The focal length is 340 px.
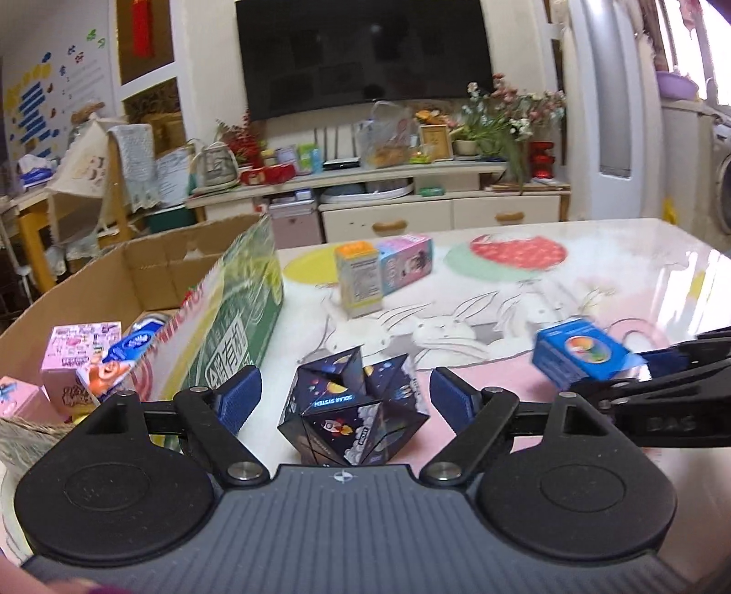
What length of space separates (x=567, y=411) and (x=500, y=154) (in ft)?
5.01

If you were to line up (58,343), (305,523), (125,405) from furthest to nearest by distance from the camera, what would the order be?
(58,343)
(125,405)
(305,523)

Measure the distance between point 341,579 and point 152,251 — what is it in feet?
1.34

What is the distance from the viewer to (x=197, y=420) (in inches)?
3.11

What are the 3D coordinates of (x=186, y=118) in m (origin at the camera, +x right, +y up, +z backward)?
(-0.810, 0.874, -1.412)

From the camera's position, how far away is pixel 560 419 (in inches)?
2.88

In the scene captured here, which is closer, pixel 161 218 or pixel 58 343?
pixel 58 343

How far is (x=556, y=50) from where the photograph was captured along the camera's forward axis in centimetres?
114.5

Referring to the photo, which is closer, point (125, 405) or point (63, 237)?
point (125, 405)

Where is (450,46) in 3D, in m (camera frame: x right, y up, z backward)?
(0.473, 1.139, -1.224)

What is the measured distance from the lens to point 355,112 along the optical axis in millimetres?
1440

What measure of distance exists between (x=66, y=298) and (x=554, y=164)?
6.204ft

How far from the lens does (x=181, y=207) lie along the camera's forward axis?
139.4 cm

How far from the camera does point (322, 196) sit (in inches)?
54.44

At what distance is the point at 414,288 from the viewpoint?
1.225 feet

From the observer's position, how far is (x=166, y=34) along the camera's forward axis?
3.874ft

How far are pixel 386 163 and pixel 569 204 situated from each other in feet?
2.88

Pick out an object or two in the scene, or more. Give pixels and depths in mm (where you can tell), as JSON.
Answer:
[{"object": "dark space-print puzzle cube", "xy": [352, 405]}, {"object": "cardboard box", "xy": [137, 279], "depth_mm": 371}]
